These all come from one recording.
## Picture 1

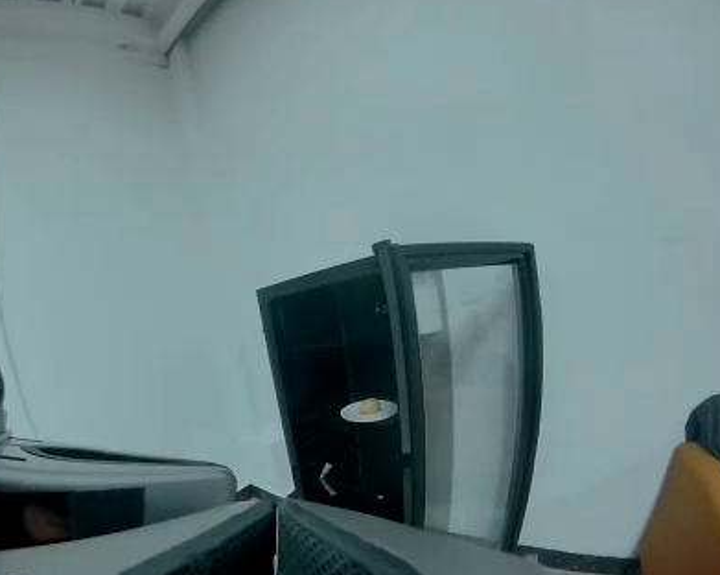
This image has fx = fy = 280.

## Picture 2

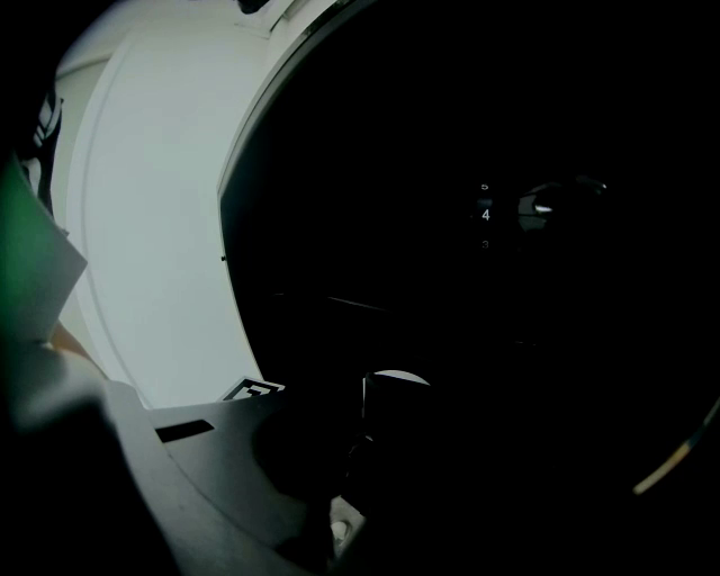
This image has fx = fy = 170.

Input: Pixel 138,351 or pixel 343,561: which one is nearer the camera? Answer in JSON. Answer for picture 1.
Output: {"result": "pixel 343,561"}
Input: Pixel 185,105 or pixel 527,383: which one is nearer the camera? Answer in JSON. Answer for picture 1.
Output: {"result": "pixel 527,383"}
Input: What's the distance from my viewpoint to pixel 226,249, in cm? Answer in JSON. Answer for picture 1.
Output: {"result_cm": 117.6}
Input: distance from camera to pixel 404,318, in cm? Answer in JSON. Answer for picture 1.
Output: {"result_cm": 49.3}
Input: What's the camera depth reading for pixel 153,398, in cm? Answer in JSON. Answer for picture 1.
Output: {"result_cm": 87.0}
